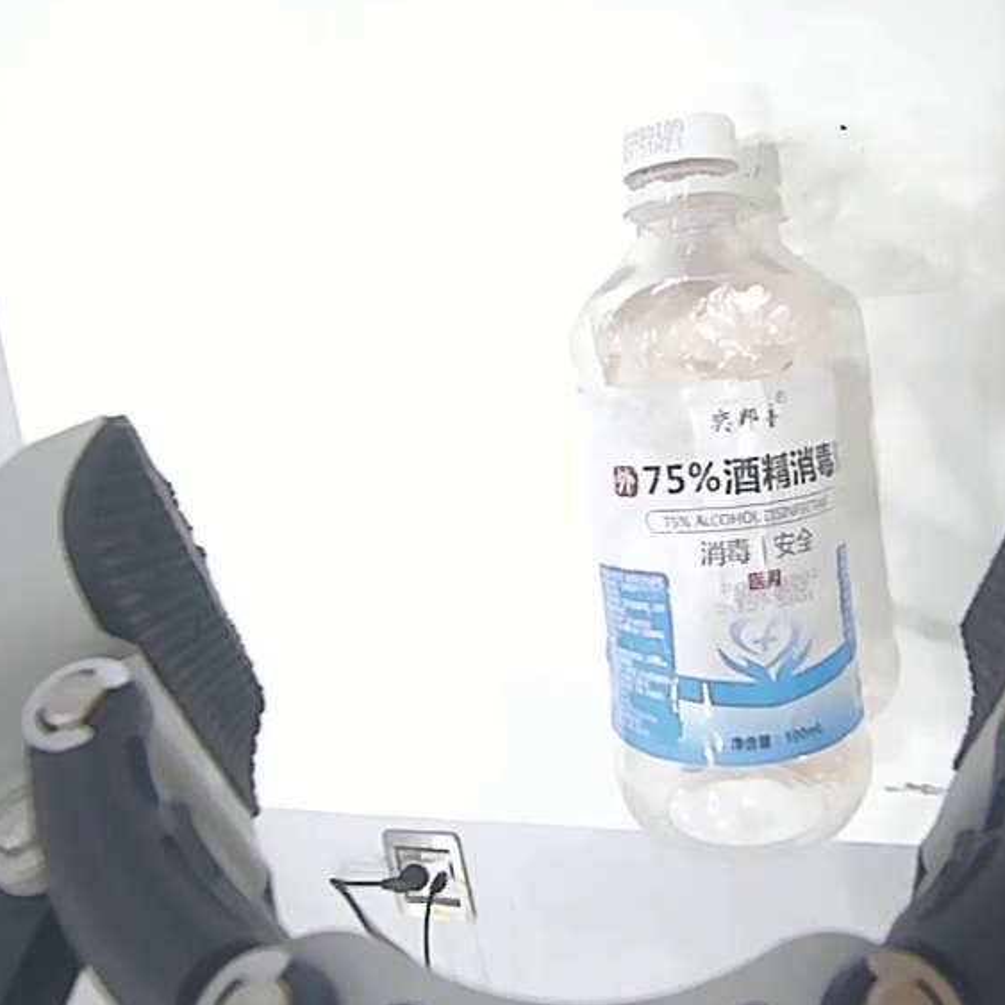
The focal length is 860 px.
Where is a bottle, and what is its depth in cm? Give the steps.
Location: (729, 475)
Endpoints: (694, 115), (767, 847)
Size in the image = √((767 − 694)² + (847 − 115)²) = 736 px
Actual size ≈ 17.4 cm
Depth = focal length × actual size / size in the image = 860 × 17.4 / 736 = 20.3 cm
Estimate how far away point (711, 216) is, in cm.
21.2
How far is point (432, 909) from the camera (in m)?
0.348
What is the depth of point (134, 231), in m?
0.323
